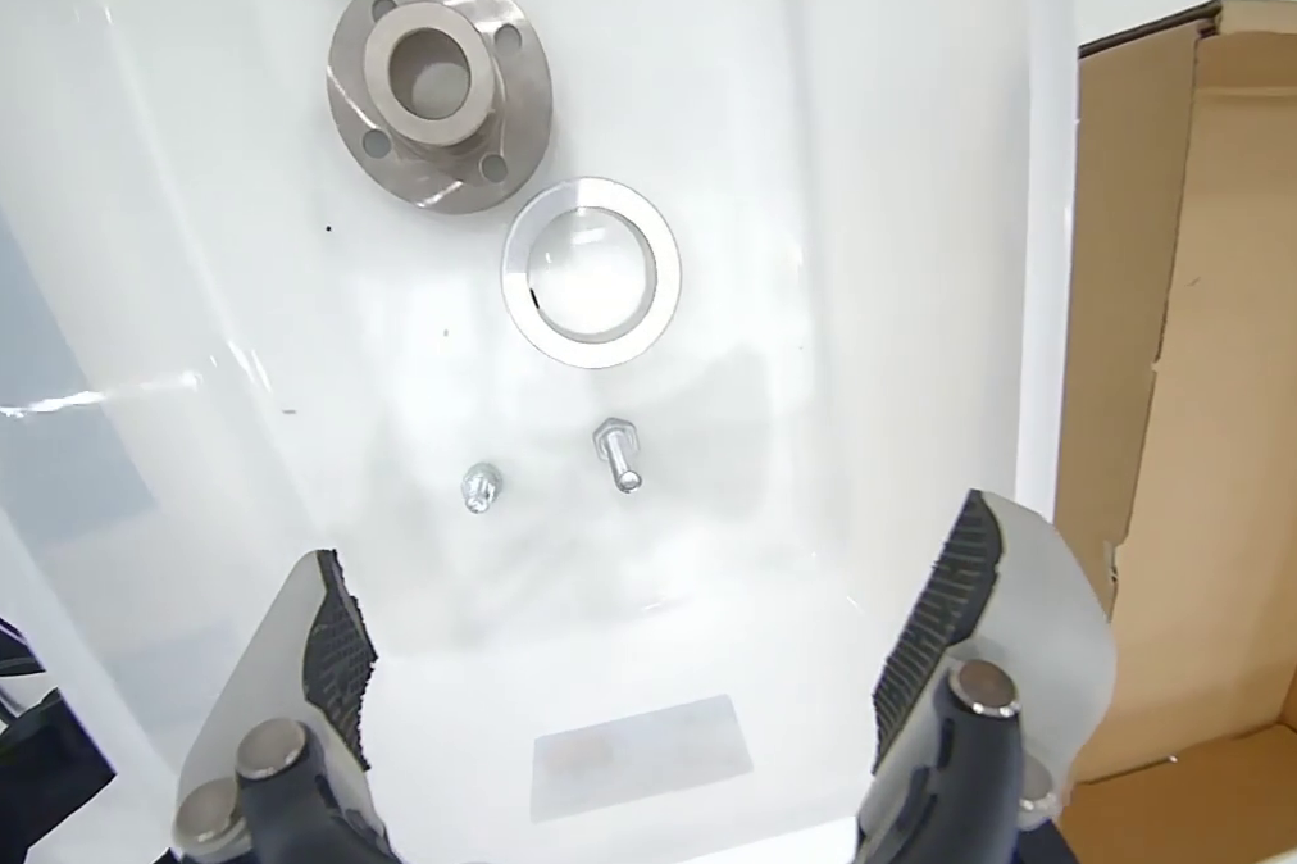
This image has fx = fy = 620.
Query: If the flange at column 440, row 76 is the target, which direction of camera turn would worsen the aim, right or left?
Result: right
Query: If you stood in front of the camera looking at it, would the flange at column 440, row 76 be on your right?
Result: yes
